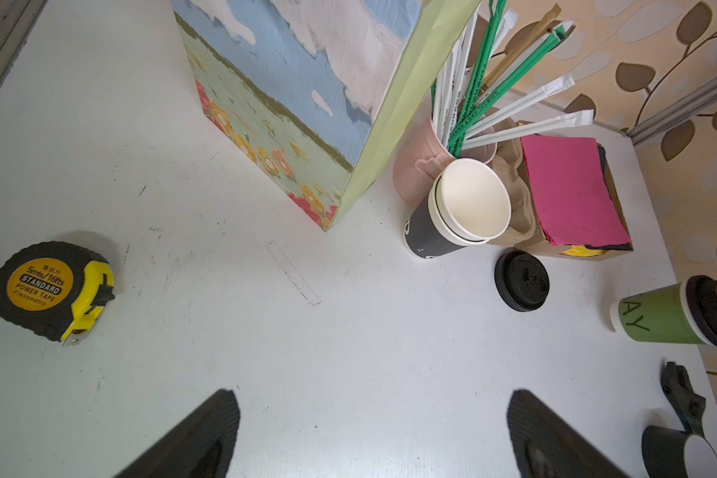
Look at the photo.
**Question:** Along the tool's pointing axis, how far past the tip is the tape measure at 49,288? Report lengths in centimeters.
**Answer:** Roughly 13.6 cm

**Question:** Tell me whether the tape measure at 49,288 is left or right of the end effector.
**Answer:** Left

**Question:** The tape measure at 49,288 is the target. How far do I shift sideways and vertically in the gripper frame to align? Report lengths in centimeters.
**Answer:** 27.1 cm left; 4.4 cm down

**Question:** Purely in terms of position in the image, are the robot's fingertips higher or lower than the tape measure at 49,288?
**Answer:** Lower

